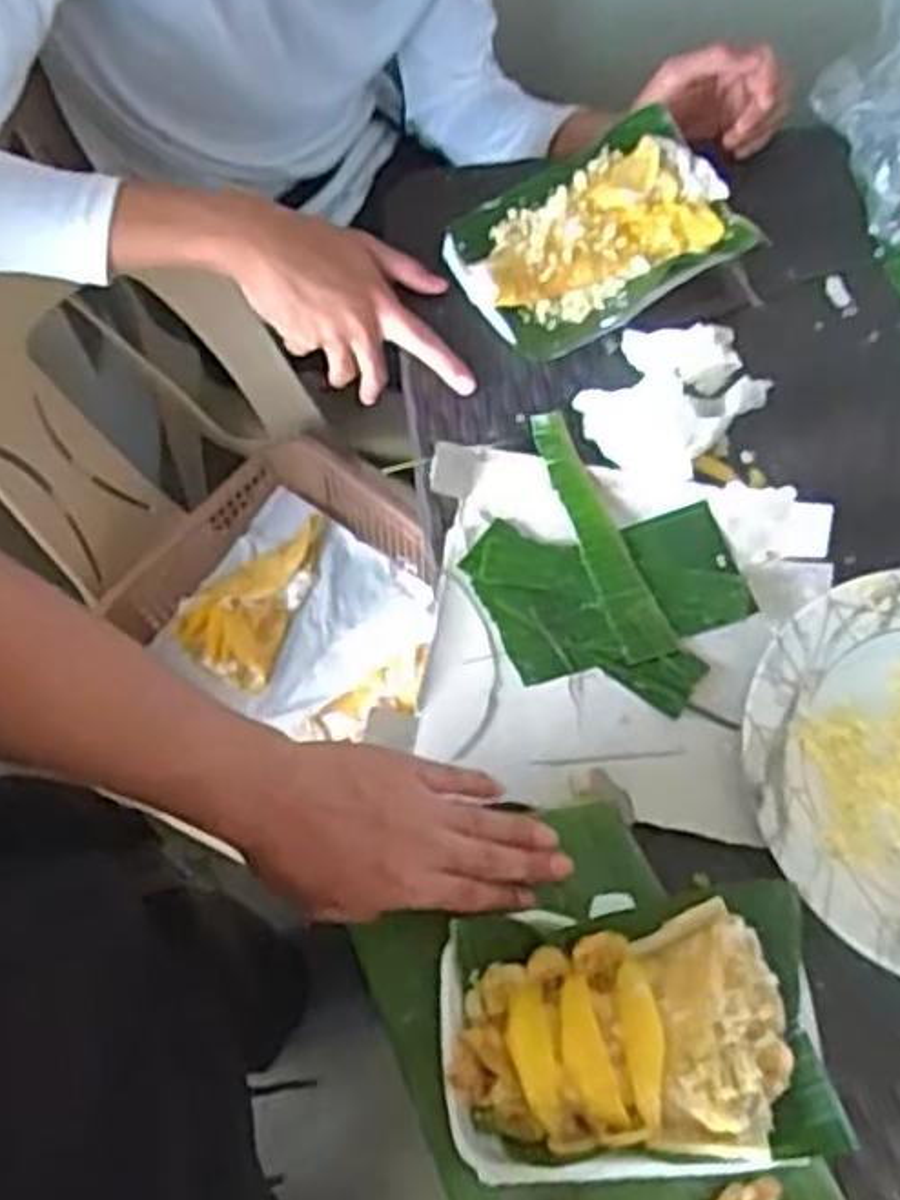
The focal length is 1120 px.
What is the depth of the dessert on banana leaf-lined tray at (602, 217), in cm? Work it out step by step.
Edges: (479, 312), (713, 169)
Real size ≈ 18.7 cm
Apparent size = √((713 - 479)² + (312 - 169)²) = 274 px
Depth = focal length · real size / apparent size = 1120 · 18.7 / 274 = 76.4 cm
